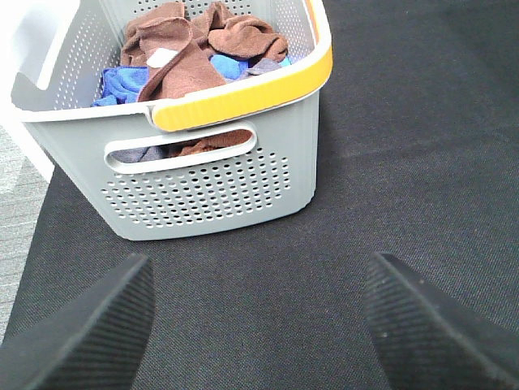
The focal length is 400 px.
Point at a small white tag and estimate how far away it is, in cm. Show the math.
Location: (160, 57)
Edges: (150, 68), (169, 49)
Size in the image = √((169 - 150)² + (68 - 49)²) = 27 px
Physical size ≈ 3.2 cm
Depth = focal length · physical size / size in the image = 400 · 3.2 / 27 = 47.4 cm
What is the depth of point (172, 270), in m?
0.407
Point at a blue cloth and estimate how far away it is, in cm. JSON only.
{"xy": [121, 82], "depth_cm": 49.2}
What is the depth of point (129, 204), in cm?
36.3
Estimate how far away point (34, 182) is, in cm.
143.1
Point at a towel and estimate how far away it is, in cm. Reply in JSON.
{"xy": [190, 73], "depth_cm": 44.7}
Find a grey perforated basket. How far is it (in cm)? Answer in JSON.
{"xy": [211, 191], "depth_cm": 35.8}
